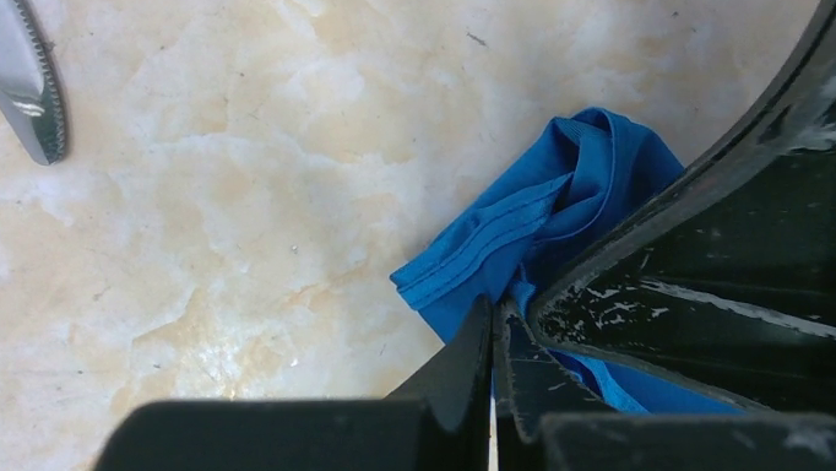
Counting only the direction the gripper points, the cloth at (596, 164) is ahead of the jaw tips by 35 millimeters.
The Euclidean distance from the gripper fingertips to the knife blade is 162 millimeters.
The lateral offset of the cloth from the gripper fingertips is 29 millimeters right.
